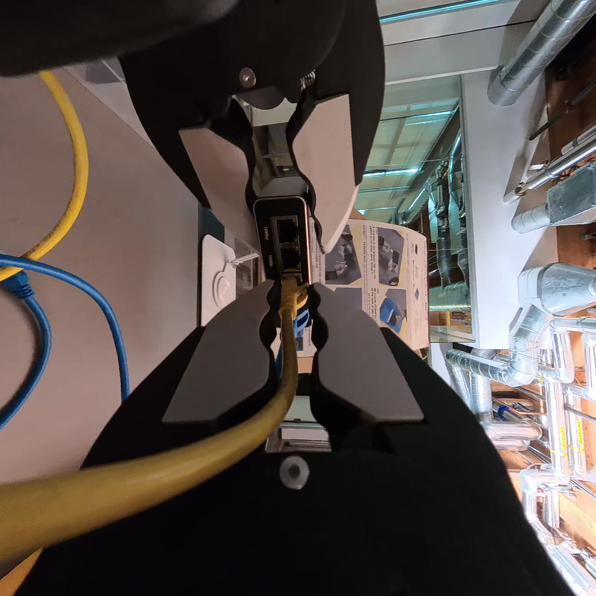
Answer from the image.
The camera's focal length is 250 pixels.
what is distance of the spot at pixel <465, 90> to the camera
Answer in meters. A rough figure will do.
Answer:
2.68 meters
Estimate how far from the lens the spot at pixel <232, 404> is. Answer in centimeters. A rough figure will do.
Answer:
7 centimeters
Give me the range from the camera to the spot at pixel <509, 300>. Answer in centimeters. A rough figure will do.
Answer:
251 centimeters
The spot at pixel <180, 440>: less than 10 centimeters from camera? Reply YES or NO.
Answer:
YES
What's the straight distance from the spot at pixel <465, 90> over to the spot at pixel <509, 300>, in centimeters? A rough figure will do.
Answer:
227 centimeters
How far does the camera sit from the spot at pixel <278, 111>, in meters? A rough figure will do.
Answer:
3.15 meters
